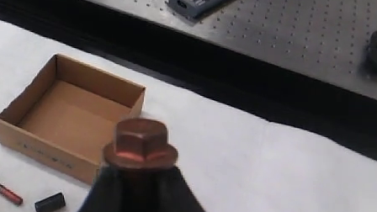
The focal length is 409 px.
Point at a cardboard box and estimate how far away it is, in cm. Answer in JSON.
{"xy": [44, 146], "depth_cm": 52.6}
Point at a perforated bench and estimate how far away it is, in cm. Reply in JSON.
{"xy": [300, 12], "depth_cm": 76.6}
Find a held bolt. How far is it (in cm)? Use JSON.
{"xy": [139, 142], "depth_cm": 9.9}
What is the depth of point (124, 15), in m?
0.711
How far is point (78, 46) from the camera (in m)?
0.732
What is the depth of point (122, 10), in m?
0.711
